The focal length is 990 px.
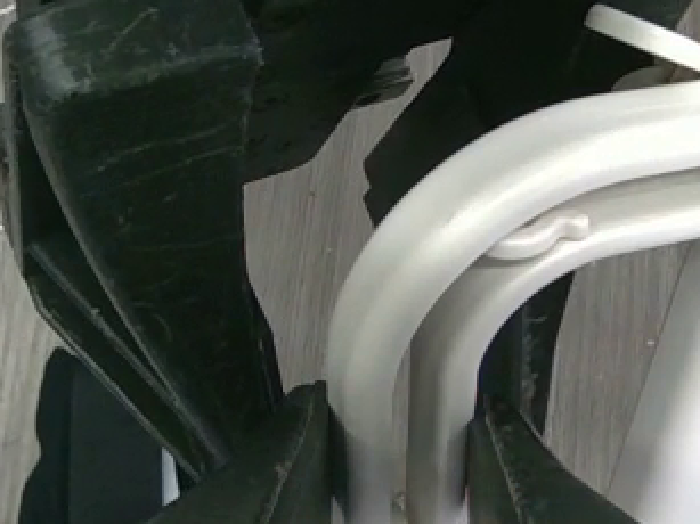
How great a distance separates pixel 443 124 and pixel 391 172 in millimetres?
28

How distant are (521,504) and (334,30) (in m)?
0.072

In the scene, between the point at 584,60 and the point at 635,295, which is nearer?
the point at 584,60

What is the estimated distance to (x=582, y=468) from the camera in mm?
387

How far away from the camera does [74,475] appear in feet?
1.052

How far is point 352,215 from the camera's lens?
14.90 inches

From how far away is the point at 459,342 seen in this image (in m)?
0.122

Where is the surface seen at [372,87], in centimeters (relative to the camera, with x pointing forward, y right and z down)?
(17.8, 0.4, -3.1)

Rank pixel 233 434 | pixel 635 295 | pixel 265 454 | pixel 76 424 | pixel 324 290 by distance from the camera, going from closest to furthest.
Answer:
pixel 265 454 → pixel 233 434 → pixel 76 424 → pixel 324 290 → pixel 635 295

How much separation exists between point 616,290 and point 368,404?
301 mm

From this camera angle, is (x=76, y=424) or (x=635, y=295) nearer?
(x=76, y=424)

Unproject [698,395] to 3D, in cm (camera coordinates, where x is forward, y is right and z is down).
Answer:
(14.2, 5.2, 2.0)

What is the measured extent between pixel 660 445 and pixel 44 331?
0.818ft

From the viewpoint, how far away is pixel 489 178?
111 millimetres

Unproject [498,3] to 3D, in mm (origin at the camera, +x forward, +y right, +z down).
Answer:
(144, 22, -38)

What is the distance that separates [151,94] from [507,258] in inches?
1.78

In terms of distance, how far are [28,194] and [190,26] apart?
0.050 m

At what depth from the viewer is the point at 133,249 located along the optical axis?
0.390 feet

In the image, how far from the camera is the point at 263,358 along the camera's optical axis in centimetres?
14.3

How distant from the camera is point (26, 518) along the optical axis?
0.319 metres

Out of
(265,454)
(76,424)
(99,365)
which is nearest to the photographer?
(265,454)

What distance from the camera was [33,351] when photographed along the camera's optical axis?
1.129 feet

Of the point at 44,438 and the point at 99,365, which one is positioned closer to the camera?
the point at 99,365
